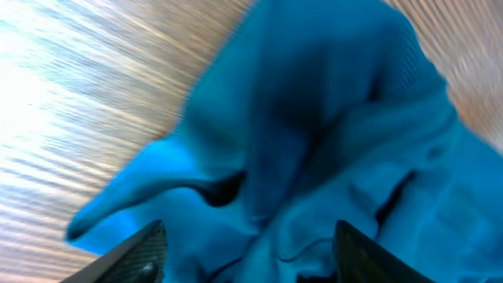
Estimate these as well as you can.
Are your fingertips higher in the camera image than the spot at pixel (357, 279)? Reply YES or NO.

YES.

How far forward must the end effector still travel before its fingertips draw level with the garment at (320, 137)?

About 5.5 cm, forward only.

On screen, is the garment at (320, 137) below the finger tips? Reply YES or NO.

NO.

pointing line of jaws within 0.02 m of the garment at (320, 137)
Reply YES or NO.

NO.

